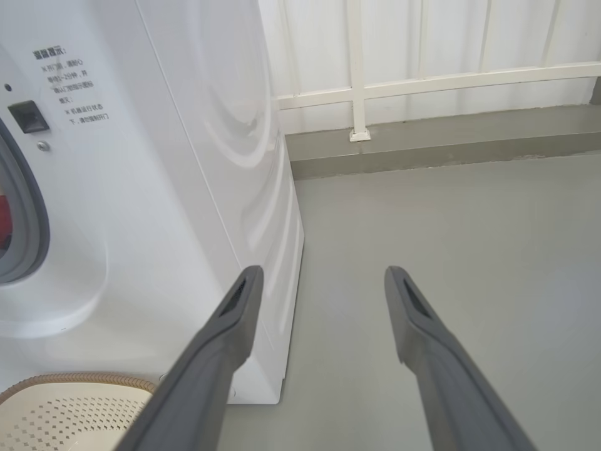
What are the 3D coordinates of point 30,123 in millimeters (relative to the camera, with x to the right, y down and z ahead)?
(-208, -79, 245)

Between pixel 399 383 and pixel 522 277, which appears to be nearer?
pixel 399 383

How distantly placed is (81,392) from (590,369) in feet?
2.607

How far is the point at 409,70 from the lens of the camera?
1104 mm

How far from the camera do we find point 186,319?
0.343 meters

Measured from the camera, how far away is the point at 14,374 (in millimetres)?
482

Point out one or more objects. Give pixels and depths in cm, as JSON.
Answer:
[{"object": "rail", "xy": [446, 79], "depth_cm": 106.9}]

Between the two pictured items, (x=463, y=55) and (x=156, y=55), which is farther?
(x=463, y=55)

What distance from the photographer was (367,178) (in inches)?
43.27

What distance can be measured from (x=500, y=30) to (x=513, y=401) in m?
1.110

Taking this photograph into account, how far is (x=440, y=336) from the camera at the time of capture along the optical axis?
0.238 ft

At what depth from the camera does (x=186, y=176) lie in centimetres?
27.0

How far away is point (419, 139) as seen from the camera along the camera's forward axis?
110.9cm

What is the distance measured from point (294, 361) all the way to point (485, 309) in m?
0.384

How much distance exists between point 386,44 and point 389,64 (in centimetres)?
6.5

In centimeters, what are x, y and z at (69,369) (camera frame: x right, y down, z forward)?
(-34.8, 21.7, 45.0)

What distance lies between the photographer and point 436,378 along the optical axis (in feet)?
0.209

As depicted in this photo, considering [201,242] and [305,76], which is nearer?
[201,242]
